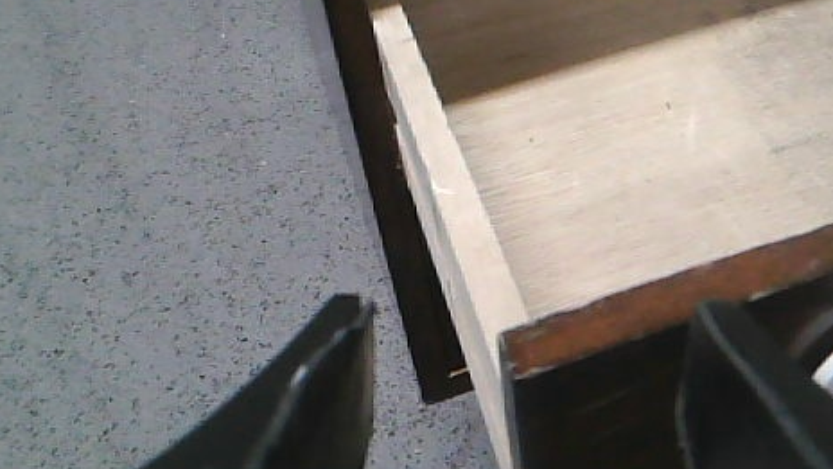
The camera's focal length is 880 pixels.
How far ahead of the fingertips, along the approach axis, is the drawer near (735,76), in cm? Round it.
Approx. 19 centimetres
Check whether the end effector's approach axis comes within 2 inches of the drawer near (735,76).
Nope
